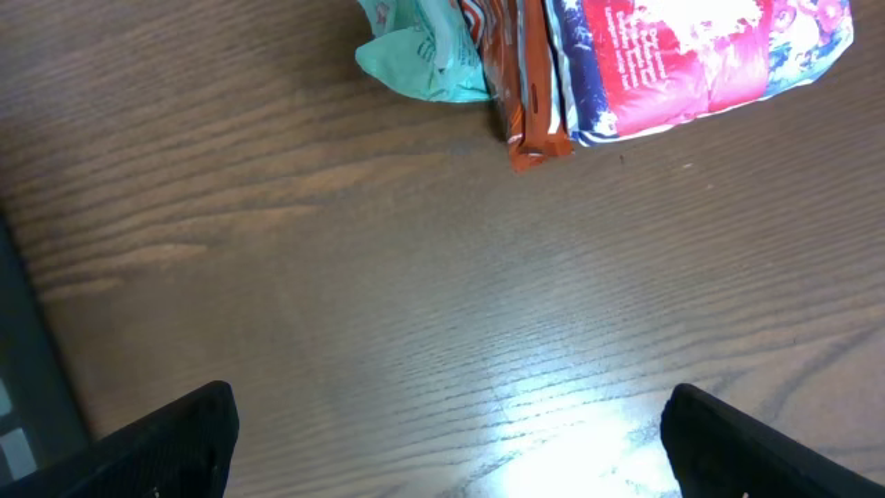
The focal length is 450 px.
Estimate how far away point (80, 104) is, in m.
0.276
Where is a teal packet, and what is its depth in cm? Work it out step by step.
Location: (419, 57)
Opposite edges: (357, 51), (476, 51)
Size in the image = 476 - 357 = 119 px
Real size ≈ 6.4 cm
Depth = focal length · real size / size in the image = 450 · 6.4 / 119 = 24.2 cm
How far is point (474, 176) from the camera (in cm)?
26.7
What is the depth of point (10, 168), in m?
0.281
